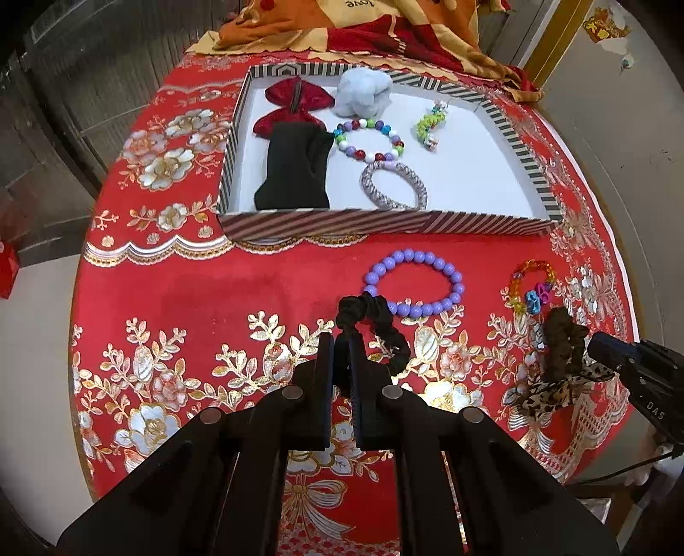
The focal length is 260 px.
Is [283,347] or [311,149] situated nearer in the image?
[283,347]

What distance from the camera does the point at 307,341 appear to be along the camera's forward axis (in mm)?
169

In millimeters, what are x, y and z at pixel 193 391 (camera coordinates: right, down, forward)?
(-97, 75, 146)

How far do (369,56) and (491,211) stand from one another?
33.8 centimetres

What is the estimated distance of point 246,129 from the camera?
0.223m

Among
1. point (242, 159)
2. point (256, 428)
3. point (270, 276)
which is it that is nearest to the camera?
point (256, 428)

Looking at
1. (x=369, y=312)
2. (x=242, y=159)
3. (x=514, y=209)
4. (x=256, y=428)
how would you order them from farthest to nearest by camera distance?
(x=514, y=209) → (x=242, y=159) → (x=369, y=312) → (x=256, y=428)

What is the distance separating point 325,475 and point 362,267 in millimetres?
150

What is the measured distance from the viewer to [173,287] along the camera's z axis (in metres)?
0.168

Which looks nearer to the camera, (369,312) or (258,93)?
(369,312)

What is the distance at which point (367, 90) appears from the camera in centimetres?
21.4

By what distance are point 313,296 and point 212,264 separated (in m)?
0.079

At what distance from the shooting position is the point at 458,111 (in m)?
0.295

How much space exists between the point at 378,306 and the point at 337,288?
0.128ft

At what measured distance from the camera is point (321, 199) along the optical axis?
0.170m

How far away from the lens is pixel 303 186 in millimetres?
167

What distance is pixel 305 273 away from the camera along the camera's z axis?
18.5cm

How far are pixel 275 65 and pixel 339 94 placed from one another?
0.307 ft

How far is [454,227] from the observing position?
0.652 feet

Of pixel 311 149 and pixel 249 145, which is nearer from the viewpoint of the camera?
pixel 311 149

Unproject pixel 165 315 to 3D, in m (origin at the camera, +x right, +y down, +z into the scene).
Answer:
(-0.125, 0.026, 0.160)

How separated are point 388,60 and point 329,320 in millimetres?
440

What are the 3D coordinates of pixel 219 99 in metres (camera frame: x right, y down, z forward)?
(-0.149, -0.227, 0.249)
